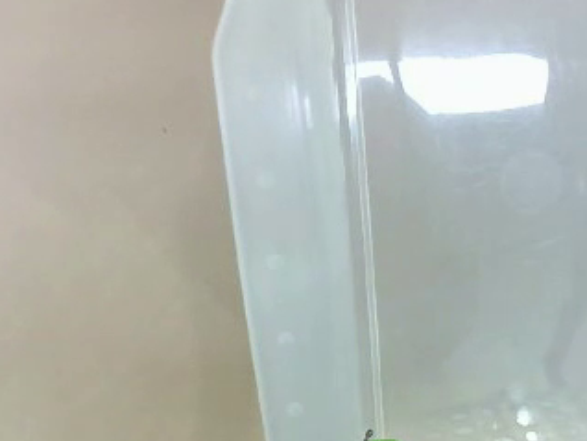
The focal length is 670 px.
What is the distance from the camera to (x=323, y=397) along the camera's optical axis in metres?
0.086

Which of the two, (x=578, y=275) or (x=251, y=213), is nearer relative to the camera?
(x=251, y=213)

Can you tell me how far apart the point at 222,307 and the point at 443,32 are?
0.097m

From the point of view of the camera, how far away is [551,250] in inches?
6.94

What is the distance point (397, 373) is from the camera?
0.188m

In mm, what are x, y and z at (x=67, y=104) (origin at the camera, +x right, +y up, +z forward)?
(-63, 33, 179)

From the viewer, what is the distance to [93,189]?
0.184 metres

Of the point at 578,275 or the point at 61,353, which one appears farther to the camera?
the point at 61,353

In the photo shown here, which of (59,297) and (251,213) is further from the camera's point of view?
(59,297)

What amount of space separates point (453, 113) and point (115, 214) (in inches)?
3.80

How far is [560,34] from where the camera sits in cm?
16.1

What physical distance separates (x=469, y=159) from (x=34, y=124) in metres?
0.121

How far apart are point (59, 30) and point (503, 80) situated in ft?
0.393

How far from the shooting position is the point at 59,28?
0.569 feet

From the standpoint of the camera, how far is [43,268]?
0.192 metres

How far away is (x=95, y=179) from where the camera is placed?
184 mm

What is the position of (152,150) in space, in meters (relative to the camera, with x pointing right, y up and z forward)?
(-0.039, 0.019, 0.180)

